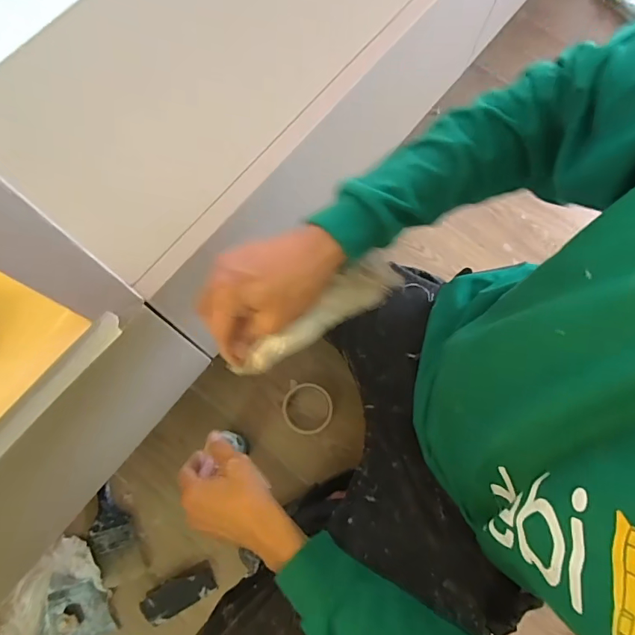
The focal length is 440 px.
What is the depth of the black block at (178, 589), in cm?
75.5
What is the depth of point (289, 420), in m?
0.831
